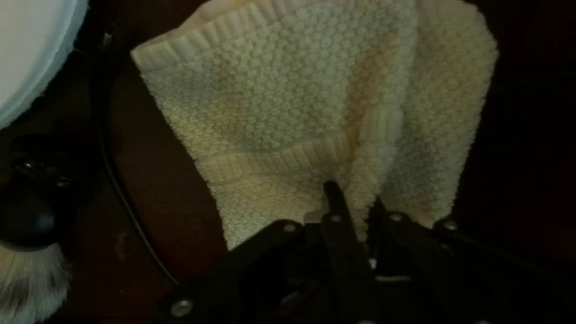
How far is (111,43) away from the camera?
0.166 metres

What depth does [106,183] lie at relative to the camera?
0.198 meters

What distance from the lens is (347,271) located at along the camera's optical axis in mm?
90

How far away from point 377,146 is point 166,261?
164 mm

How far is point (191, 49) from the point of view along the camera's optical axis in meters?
0.144

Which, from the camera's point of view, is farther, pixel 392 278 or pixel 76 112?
pixel 76 112

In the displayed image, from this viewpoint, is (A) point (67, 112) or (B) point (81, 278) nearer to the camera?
(A) point (67, 112)

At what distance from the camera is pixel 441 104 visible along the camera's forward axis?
145 mm

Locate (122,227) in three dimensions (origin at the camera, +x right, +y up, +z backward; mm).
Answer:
(-107, -41, -212)

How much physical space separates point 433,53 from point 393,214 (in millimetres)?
71

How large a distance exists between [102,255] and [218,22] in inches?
6.78

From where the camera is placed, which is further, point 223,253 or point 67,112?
point 223,253

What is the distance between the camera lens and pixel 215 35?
5.59 inches

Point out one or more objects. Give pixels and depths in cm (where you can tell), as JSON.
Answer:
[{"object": "plate", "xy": [31, 49], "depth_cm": 13.3}, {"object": "thin cable", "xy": [119, 193]}, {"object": "towel", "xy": [278, 99], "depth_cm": 15.3}]

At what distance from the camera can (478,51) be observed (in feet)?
0.451

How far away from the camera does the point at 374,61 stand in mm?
142

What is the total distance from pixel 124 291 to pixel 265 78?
0.186 meters

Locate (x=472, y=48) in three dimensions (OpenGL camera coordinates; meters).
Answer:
(0.076, 0.048, -0.137)
